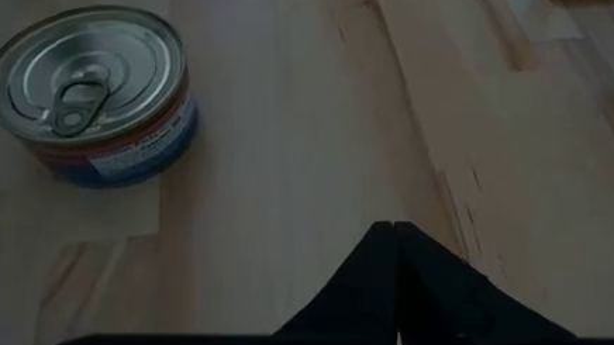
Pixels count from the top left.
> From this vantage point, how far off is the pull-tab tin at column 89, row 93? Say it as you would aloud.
two hundred twelve millimetres
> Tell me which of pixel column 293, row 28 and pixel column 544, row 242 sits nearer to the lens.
pixel column 544, row 242
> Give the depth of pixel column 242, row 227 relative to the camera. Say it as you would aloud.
two hundred nineteen millimetres
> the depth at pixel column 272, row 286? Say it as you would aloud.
two hundred four millimetres
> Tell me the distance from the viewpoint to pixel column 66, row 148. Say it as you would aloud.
one hundred ninety-nine millimetres
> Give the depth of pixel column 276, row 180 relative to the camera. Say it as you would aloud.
two hundred thirty-two millimetres
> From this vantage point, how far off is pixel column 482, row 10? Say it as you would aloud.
three hundred three millimetres
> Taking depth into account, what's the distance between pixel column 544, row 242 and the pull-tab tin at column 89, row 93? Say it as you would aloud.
two hundred twenty-two millimetres
